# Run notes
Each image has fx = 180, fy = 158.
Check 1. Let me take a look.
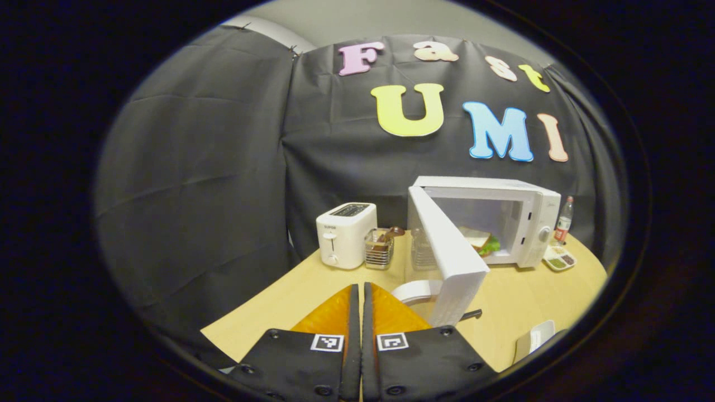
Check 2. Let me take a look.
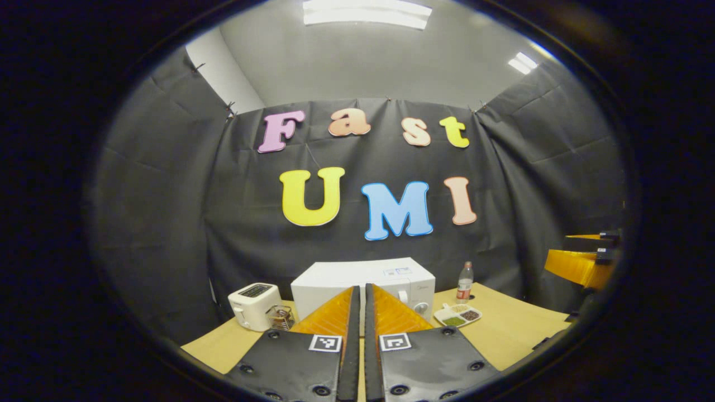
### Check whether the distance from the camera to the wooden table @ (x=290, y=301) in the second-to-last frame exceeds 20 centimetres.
yes

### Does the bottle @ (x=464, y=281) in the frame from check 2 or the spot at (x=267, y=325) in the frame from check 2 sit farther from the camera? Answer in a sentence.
Between the spot at (x=267, y=325) in the frame from check 2 and the bottle @ (x=464, y=281) in the frame from check 2, the one that lies farther from the camera is the bottle @ (x=464, y=281) in the frame from check 2.

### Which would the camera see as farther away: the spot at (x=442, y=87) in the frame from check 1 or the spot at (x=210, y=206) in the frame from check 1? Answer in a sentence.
Between the spot at (x=442, y=87) in the frame from check 1 and the spot at (x=210, y=206) in the frame from check 1, the more distant from the lens is the spot at (x=442, y=87) in the frame from check 1.

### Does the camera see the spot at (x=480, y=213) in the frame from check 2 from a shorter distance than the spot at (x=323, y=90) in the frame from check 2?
yes

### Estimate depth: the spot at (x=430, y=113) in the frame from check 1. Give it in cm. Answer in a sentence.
The range from the camera to the spot at (x=430, y=113) in the frame from check 1 is 67.0 centimetres.

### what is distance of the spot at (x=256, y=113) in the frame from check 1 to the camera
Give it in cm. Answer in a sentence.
The estimated depth of the spot at (x=256, y=113) in the frame from check 1 from the camera is 66.8 centimetres.

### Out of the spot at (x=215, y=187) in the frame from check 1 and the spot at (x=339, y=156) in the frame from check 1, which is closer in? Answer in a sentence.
Looking at the spot at (x=215, y=187) in the frame from check 1 and the spot at (x=339, y=156) in the frame from check 1, the camera sits closer to the spot at (x=215, y=187) in the frame from check 1.

